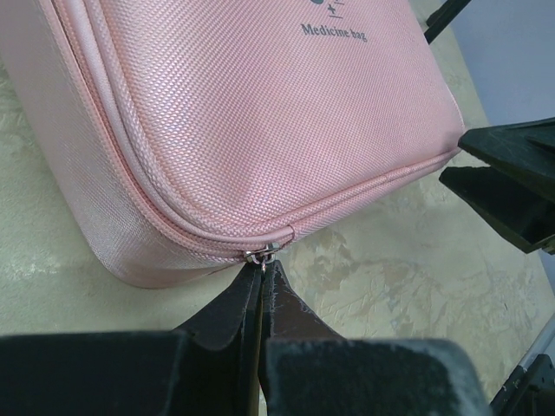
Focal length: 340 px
What depth would a depth sensor at the camera report for the surface at column 394, row 315?
11.6 inches

For this image, determine the depth of the surface at column 403, row 46.
8.8 inches

How far off is the surface at column 236, row 119 from whoever took this picture?
4.7 inches

